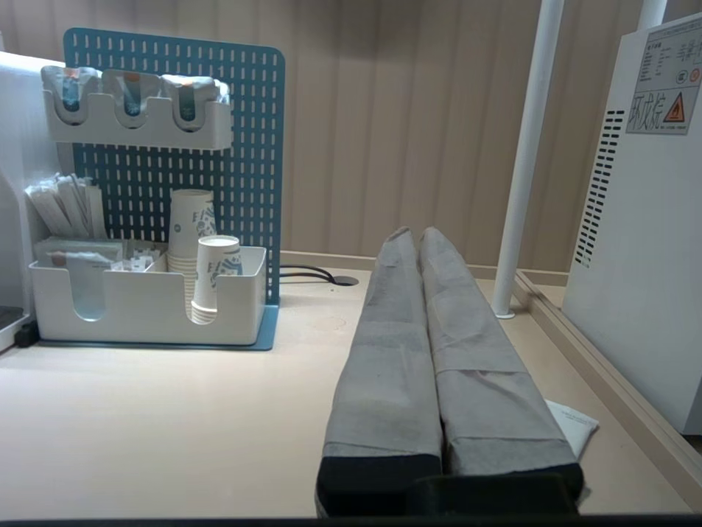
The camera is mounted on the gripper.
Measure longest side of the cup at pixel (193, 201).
95 millimetres
